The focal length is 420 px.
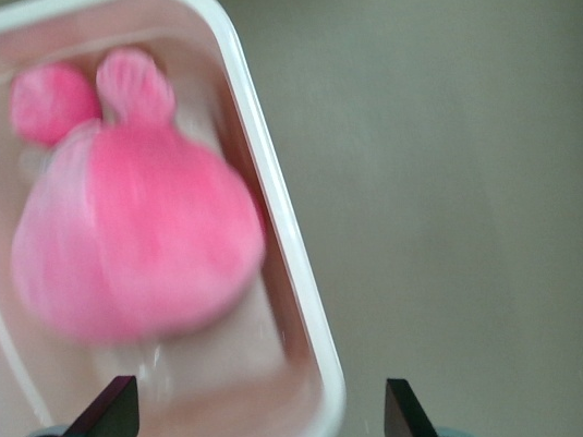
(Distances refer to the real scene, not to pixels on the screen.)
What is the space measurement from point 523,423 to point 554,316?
0.113m

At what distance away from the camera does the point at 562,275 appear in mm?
410

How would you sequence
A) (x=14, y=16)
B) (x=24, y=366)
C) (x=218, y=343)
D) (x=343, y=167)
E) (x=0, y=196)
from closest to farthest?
(x=14, y=16), (x=24, y=366), (x=0, y=196), (x=218, y=343), (x=343, y=167)

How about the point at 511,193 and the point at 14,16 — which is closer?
the point at 14,16

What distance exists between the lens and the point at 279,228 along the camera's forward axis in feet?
0.826

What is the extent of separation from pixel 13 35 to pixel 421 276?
37.6 centimetres

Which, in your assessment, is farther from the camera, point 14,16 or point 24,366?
point 24,366

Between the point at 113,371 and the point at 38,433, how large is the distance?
109 mm

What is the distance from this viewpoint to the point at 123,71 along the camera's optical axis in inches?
12.19

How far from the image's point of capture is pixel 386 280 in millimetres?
408

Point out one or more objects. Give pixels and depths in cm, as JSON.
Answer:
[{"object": "toy", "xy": [137, 246], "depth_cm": 25.7}]

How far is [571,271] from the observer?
40.9 centimetres

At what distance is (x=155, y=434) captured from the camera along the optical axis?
1.074ft

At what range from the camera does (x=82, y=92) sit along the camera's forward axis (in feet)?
1.039

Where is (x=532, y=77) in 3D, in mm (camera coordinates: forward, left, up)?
(405, -231, 135)

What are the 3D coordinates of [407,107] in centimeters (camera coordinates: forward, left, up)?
(40.6, -11.0, 10.6)

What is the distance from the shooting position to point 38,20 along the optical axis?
0.877ft
